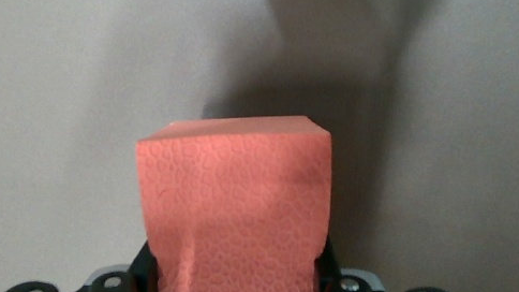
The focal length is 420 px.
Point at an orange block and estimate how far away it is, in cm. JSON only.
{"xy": [236, 189], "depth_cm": 12.4}
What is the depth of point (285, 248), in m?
0.12
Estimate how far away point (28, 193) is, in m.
0.21
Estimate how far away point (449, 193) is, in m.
0.19
